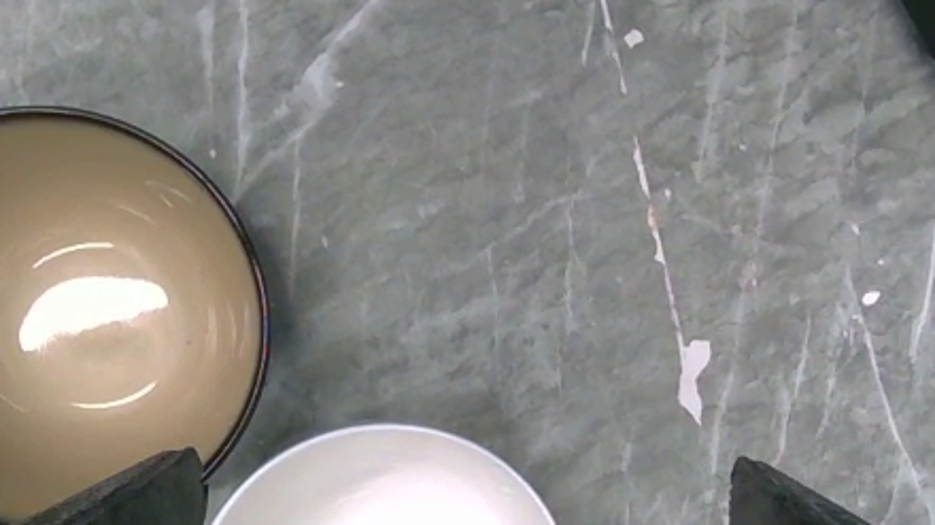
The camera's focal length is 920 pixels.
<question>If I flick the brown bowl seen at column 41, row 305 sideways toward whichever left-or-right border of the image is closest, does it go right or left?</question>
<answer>Left.</answer>
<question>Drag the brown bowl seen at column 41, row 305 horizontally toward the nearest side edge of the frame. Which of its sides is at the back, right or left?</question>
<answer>Right.</answer>
